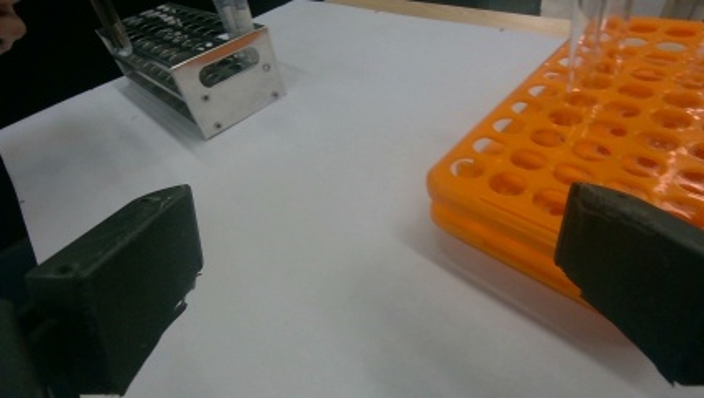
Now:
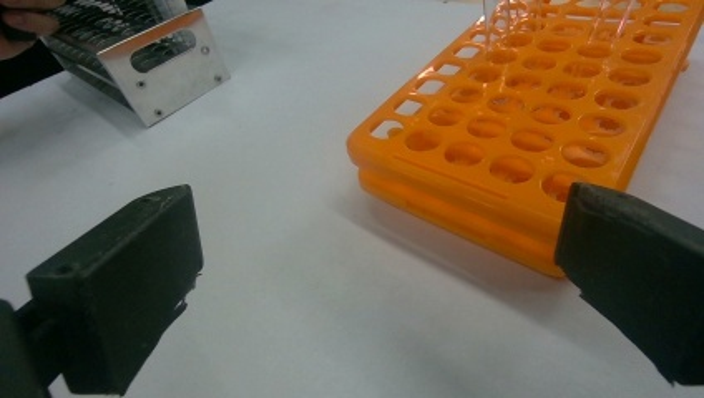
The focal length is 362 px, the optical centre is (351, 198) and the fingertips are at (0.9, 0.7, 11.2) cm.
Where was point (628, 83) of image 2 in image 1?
out of view
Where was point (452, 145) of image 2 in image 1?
[540, 191]
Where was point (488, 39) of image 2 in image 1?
[565, 79]
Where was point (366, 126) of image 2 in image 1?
[445, 161]
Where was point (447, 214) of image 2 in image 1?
[529, 259]
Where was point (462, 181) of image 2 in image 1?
[541, 225]
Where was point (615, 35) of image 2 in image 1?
[701, 83]
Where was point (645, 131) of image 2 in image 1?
out of view
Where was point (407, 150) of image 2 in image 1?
[492, 192]
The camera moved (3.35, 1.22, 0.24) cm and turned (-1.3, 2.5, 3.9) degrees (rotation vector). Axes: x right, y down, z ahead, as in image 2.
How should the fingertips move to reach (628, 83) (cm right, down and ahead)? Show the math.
Same point in image 1: out of view, so can't triangulate
Depth ≈ 18.6 cm
Right of the camera ≈ 14.4 cm
Down from the camera ≈ -6.0 cm
Offset = (right, down, depth) - fingertips = (14.4, -6.0, 18.6) - (0.9, 0.7, 11.2) = (13.5, -6.7, 7.4) cm
Would the fingertips close on that exact spot? no
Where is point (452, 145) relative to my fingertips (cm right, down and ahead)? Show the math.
Same point in image 1: (540, 191)
Lens distortion: small
Without the rotation = (540, 191) rotated by (1.3, -2.5, -3.9) degrees = (519, 171)
Parallax in x = 519 - 452 = 67 px
Pixels from centre = 519 - 351 = 168 px
Depth = (focal length × move right - pixels from centre × move ahead) / parallax = (362 × 3.35 - 168 × 0.24) / 67 = (1212.7 - 40.32) / 67 = 1172.38 / 67 = 17.5 cm
Right of the camera = (x - centre x) × depth / focal length = (452 - 351) × 17.5 / 362 = 4.9 cm
Down from the camera = (y - centre y) × depth / focal length = (145 - 198) × 17.5 / 362 = -2.6 cm
Offset = (right, down, depth) - fingertips = (4.9, -2.6, 17.5) - (0.9, 0.7, 11.2) = (4.0, -3.3, 6.3) cm
Would the fingertips close on that exact spot? no
